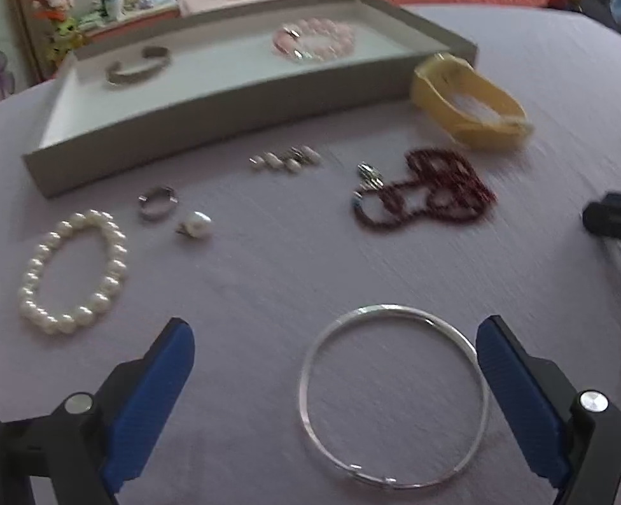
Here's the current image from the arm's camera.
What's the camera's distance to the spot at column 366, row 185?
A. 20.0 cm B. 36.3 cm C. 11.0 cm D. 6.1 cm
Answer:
A
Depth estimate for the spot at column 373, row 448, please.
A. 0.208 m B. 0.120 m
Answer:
B
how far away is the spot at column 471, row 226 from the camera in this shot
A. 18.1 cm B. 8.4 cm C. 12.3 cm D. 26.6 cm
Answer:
A
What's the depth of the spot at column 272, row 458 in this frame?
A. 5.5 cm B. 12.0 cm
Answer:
B
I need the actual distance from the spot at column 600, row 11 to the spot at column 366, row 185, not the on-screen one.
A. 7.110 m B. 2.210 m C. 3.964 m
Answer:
B
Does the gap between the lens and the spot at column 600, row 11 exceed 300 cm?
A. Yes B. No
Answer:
B
